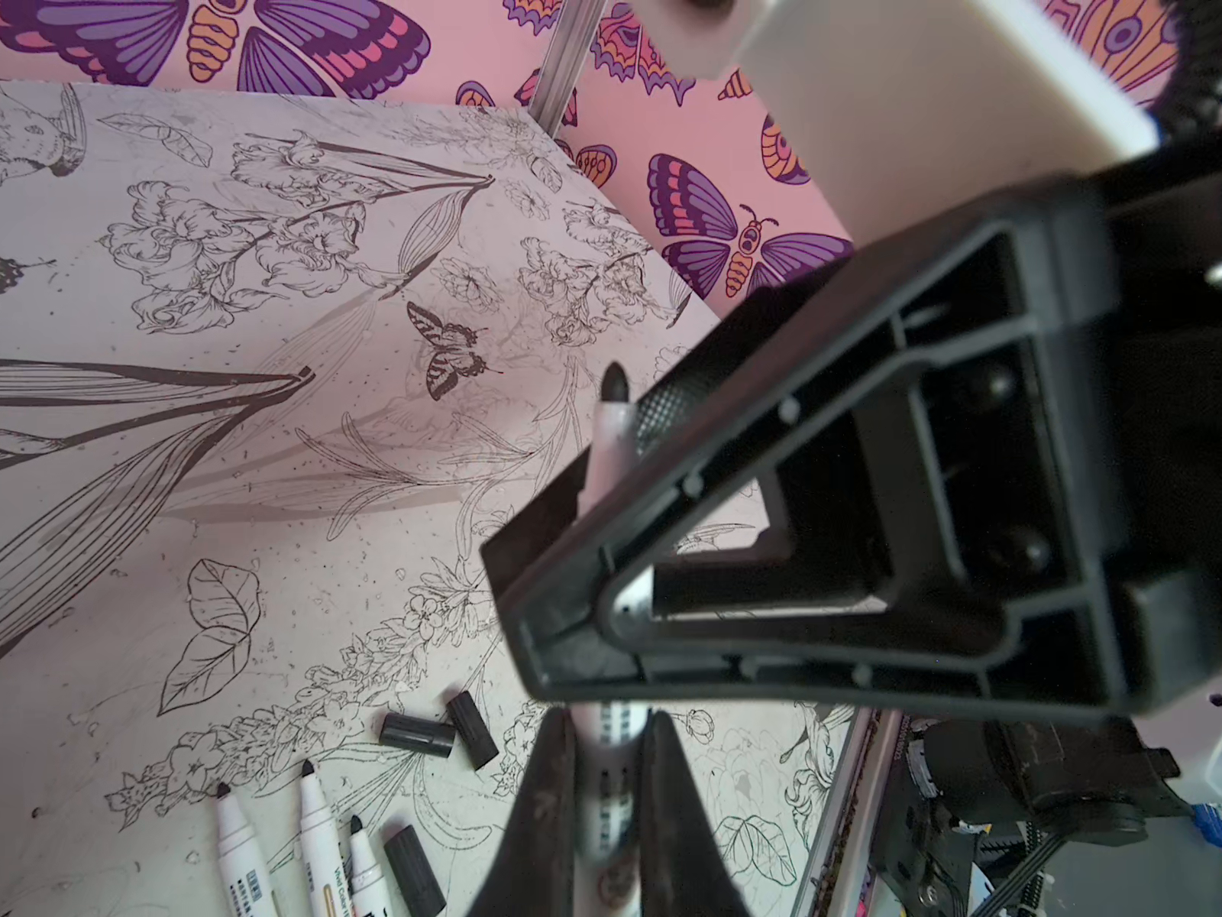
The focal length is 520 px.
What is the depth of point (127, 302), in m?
0.305
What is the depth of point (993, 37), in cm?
7.2
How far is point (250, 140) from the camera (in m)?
0.423
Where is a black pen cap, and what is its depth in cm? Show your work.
Position in the image: (407, 733)
Edges: (381, 727), (453, 742)
Span in pixels = sqrt((453 - 381)^2 + (742 - 727)^2) = 74 px
Actual span: about 3.5 cm
Depth = focal length * actual span / span in pixels = 520 * 3.5 / 74 = 24.6 cm
